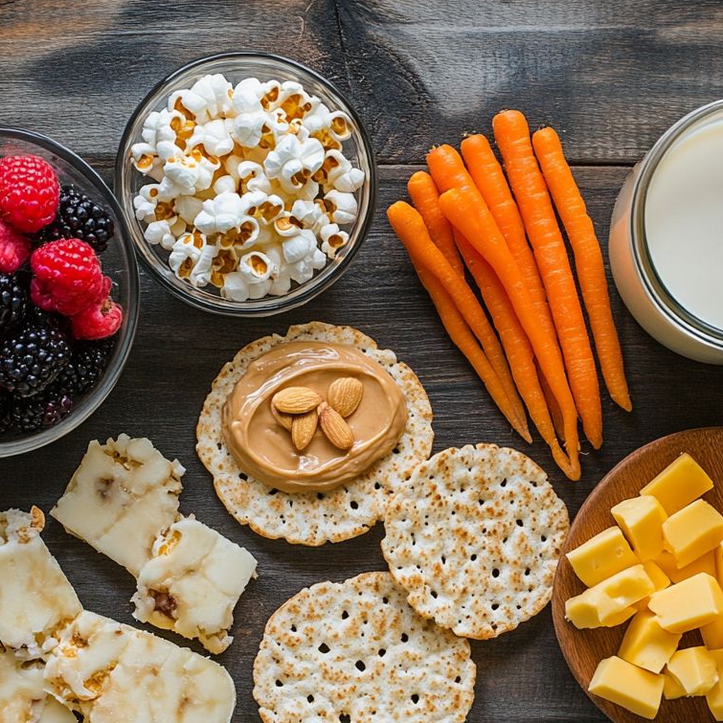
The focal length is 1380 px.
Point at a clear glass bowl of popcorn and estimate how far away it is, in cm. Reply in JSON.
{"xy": [245, 182], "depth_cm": 51.1}
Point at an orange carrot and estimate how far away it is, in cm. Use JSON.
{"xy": [552, 265], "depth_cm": 55.9}
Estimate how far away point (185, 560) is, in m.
0.56
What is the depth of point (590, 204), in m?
0.57
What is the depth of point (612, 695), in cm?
54.1
